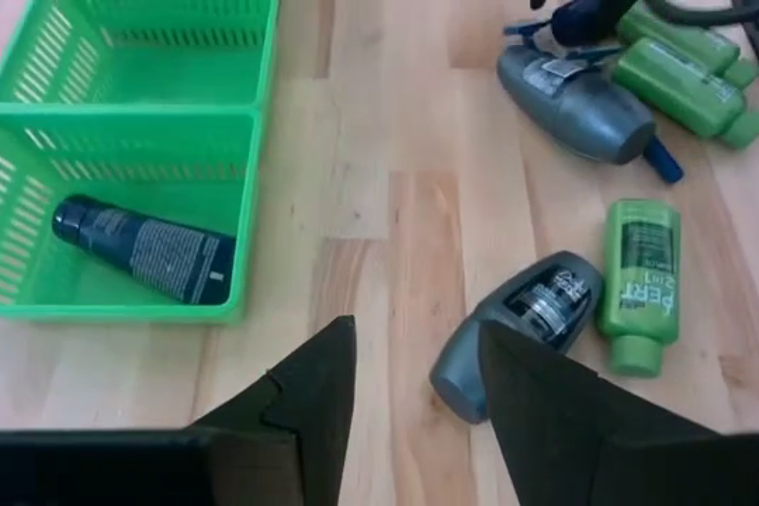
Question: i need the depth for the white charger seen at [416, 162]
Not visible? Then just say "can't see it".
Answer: can't see it

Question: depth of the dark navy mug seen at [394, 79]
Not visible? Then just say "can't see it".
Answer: can't see it

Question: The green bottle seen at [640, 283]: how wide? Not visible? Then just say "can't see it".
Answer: around 1.4 in

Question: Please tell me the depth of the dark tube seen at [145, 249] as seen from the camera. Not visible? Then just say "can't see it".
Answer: around 9.2 in

